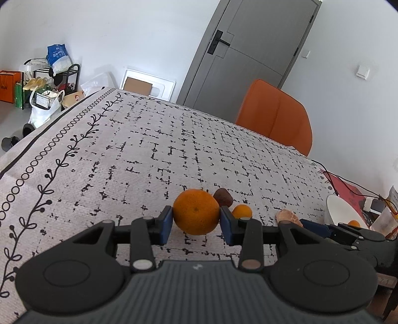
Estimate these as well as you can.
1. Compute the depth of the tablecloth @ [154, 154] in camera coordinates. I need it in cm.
25.1 cm.
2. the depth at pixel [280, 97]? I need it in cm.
77.8 cm.
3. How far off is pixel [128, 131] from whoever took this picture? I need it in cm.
27.6 cm.
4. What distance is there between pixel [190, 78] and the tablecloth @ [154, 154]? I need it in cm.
144.7 cm.
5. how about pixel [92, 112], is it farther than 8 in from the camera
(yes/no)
Yes.
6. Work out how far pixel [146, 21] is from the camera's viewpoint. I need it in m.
1.149 m.
